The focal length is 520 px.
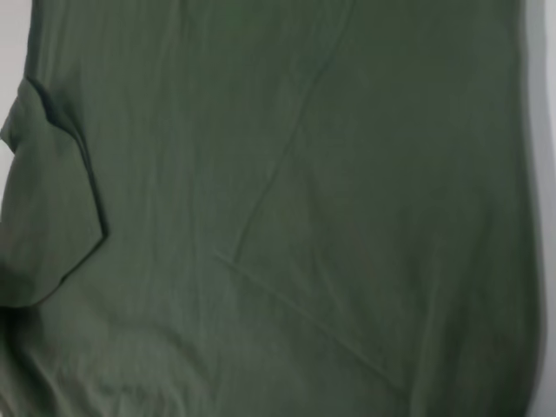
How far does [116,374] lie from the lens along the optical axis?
1.168ft

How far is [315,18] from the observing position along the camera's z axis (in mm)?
281

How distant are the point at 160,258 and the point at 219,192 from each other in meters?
0.067

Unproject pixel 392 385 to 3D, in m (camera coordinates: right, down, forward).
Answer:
(0.045, 0.073, 0.219)

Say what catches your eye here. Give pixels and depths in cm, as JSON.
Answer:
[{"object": "folded sleeve", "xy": [52, 209], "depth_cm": 45.2}]

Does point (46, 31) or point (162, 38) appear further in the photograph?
point (46, 31)

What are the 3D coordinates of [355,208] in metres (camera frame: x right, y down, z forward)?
(0.034, 0.000, 0.245)

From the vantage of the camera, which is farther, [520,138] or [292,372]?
[292,372]

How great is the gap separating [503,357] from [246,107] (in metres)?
0.191

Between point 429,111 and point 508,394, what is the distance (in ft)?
0.380

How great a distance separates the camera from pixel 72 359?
1.299ft

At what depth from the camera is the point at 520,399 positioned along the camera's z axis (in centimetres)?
18.9

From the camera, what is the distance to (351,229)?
0.801ft

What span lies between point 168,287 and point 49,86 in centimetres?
28.0

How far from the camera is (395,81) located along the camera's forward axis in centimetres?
24.1

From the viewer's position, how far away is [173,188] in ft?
1.131

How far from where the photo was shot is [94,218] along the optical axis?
40.4 cm

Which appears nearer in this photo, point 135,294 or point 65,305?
point 135,294
